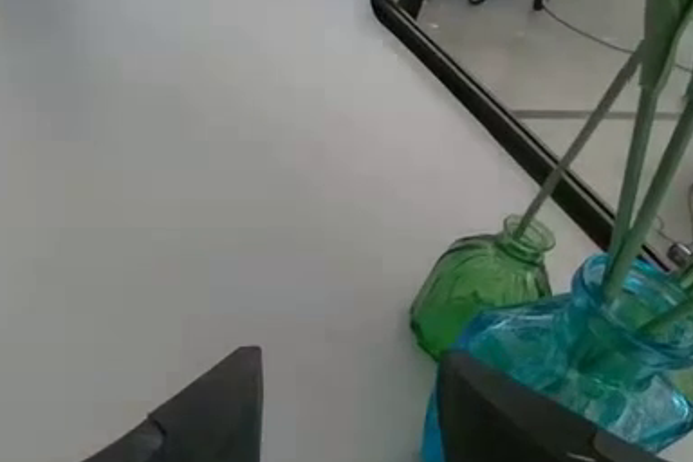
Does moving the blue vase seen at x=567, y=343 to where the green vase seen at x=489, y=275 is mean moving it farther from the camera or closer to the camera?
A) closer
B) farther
B) farther
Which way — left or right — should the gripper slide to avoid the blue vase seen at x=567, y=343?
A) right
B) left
B) left
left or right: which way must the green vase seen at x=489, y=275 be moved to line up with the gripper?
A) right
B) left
B) left
